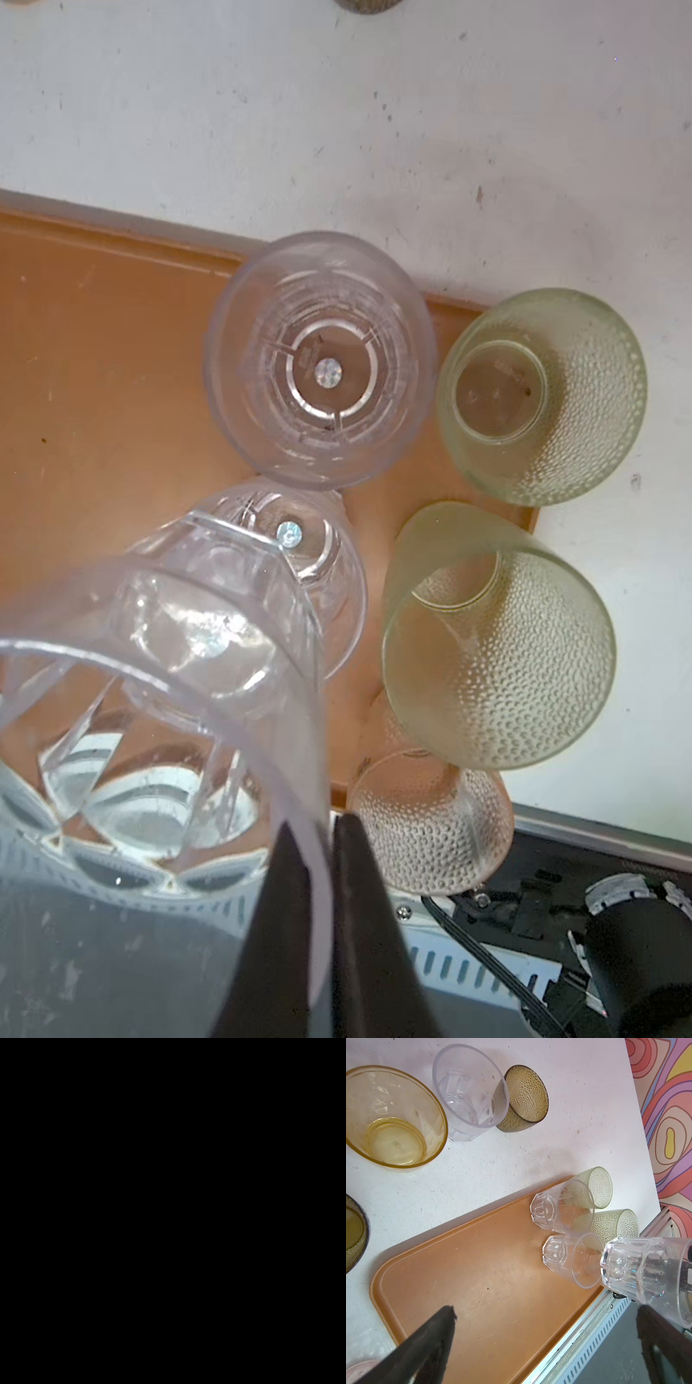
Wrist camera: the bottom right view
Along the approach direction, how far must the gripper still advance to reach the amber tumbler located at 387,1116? Looks like 19.2 centimeters.
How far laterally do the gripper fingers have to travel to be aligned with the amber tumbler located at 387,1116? 18.5 centimeters to the left, more or less.
